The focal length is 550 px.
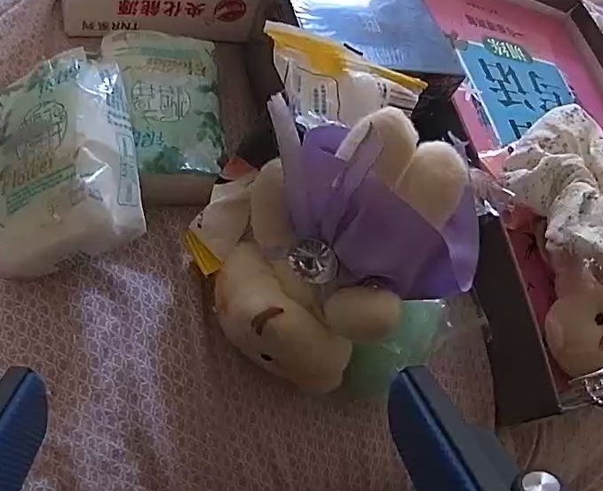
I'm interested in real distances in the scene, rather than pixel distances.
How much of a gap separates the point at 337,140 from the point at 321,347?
0.065 metres

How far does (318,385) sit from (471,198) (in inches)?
3.23

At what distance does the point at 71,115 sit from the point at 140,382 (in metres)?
0.096

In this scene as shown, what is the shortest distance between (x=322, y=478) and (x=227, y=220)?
0.109 meters

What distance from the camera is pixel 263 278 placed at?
0.172 m

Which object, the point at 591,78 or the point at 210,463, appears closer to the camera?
the point at 210,463

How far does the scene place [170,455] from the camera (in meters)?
0.177

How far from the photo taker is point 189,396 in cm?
18.9

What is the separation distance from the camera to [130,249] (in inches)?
8.00

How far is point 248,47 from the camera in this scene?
273 millimetres

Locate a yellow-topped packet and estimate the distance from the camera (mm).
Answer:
[335, 79], 180 mm

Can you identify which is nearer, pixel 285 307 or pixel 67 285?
pixel 285 307

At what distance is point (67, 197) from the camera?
16.3 centimetres

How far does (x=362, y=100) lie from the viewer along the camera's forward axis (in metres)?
0.183

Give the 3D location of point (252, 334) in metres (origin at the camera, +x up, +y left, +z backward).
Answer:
(-0.028, 0.015, -0.166)

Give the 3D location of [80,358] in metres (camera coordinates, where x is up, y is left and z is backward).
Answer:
(-0.040, 0.076, -0.177)

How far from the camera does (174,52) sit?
22.2 cm

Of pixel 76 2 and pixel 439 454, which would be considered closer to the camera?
pixel 439 454

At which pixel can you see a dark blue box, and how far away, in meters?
(361, 17), 0.223 meters
